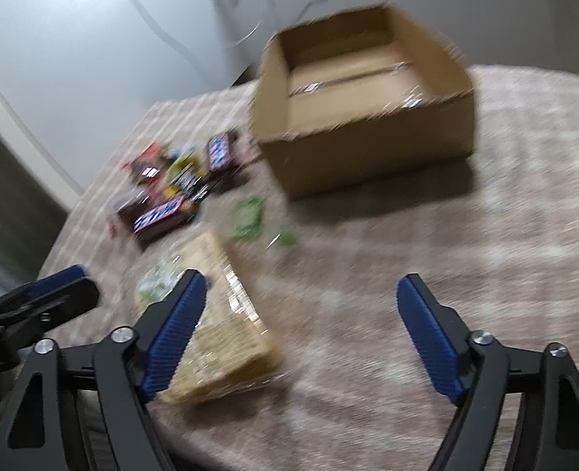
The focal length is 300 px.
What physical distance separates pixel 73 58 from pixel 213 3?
455mm

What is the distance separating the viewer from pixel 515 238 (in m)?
0.159

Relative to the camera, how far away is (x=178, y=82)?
58.6 centimetres

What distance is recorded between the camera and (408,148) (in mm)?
192

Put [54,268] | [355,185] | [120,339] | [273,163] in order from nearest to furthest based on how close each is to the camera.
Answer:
1. [120,339]
2. [273,163]
3. [355,185]
4. [54,268]

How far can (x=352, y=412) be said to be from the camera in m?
0.143

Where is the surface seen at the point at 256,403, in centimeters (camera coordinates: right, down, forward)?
(-2.1, 10.6, 16.4)

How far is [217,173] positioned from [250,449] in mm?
240

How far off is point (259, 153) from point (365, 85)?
7.45 inches

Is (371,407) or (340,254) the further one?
(340,254)

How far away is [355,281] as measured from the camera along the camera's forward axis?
188 millimetres

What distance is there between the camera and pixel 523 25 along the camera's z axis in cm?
39.5

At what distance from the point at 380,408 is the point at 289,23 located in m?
0.828

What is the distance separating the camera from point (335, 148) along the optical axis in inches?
7.63

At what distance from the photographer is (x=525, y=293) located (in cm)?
13.7

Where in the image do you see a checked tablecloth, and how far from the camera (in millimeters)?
(514,230), 162 millimeters

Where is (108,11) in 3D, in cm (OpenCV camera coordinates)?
(-36.5, -41.8, 37.0)

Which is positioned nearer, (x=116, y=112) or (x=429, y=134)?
(x=429, y=134)

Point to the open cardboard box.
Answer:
(365, 105)
